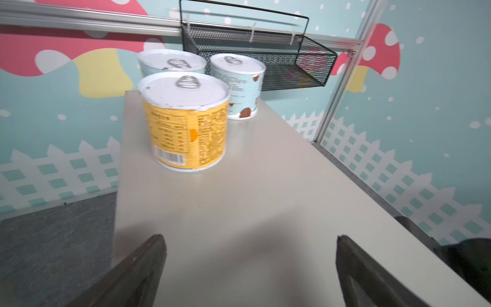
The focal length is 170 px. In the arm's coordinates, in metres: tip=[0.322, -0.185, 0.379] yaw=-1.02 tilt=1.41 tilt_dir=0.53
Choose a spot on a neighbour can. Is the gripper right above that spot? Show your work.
Neighbour can: at (157, 61)
Spot straight below the gripper: (242, 266)
Offset right in the picture ≈ -0.105 m
Offset up in the picture ≈ 0.162 m
Picture right, in the arm's axes = (cos(yaw), sin(yaw)) = (cos(-1.02), sin(-1.02)) = (0.523, -0.852)
Picture up, in the arm's axes = (-sin(yaw), cos(yaw)) = (0.852, 0.523)
Move = offset right × picture right + offset up × picture up = -0.105 × (0.523, -0.852) + 0.162 × (0.852, 0.523) = (0.083, 0.174) m
New position = tip + move = (0.322, -0.185) + (0.083, 0.174) = (0.405, -0.011) m
Length of the move = √(0.083² + 0.174²) = 0.193 m
Lined up (within 0.02 m)? 0.193 ≥ 0.02, so no
